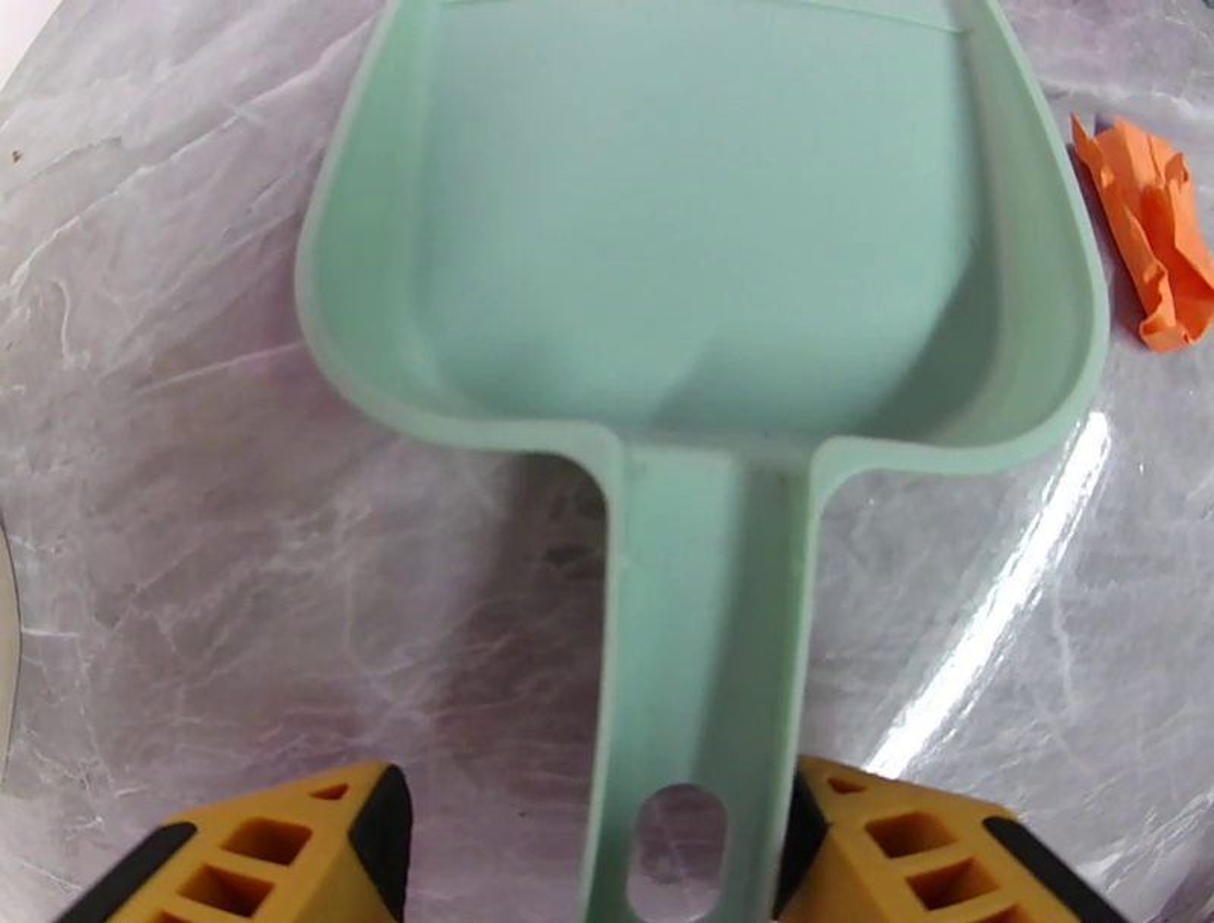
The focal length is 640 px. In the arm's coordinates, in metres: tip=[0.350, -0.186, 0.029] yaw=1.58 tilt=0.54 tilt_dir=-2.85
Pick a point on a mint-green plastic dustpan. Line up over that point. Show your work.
Mint-green plastic dustpan: pixel (735, 254)
Going straight down, the gripper lands at: (606, 788)
Error right in the image: about 0.021 m
Error up in the image: about 0.090 m
Image right, in the arm's axes = (cos(yaw), sin(yaw)) = (cos(1.58), sin(1.58)) = (-0.009, 1.000)
Image up, in the arm's axes = (-sin(yaw), cos(yaw)) = (-1.000, -0.009)
Move = error right * image right + error up * image up = 0.021 * (-0.009, 1.000) + 0.090 * (-1.000, -0.009) = (-0.090, 0.020) m
Goal = tip + move = (0.350, -0.186) + (-0.090, 0.020) = (0.260, -0.166) m
Distance to move = sqrt((-0.090)^2 + 0.020^2) = 0.092 m
Lined up before the move (within 0.02 m)? 0.092 >= 0.02, so no
